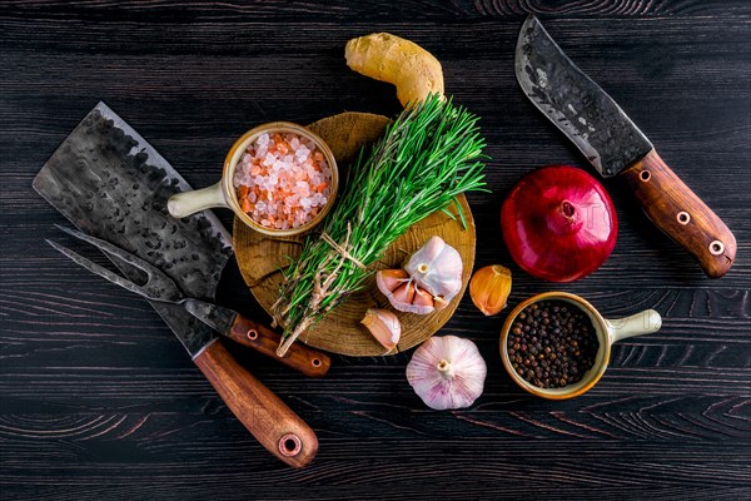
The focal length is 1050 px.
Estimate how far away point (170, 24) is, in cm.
77.9
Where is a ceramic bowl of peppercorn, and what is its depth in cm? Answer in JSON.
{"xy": [563, 343], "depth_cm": 76.7}
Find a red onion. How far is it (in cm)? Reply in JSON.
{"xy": [558, 223], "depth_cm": 71.4}
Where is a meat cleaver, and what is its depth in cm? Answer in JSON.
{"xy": [177, 248], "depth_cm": 75.9}
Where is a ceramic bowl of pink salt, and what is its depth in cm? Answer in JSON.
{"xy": [272, 180], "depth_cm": 69.1}
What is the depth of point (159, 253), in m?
0.759
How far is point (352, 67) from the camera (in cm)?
76.4
